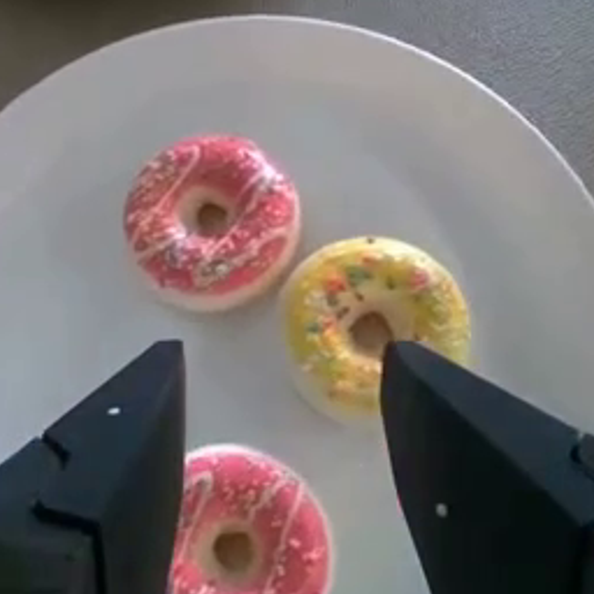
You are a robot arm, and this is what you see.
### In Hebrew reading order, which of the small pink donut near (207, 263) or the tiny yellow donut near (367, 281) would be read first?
the tiny yellow donut

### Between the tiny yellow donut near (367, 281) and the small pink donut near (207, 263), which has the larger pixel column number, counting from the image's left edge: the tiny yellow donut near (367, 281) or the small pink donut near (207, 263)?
the tiny yellow donut

